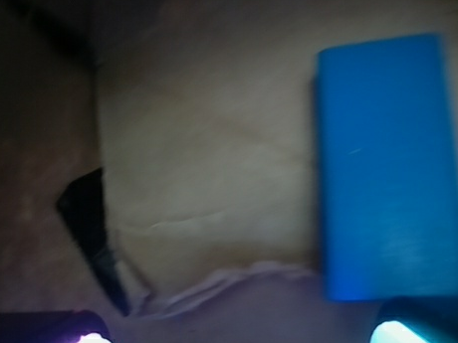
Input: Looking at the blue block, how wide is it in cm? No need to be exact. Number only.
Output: 3
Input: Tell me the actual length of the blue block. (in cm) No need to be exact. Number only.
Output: 6
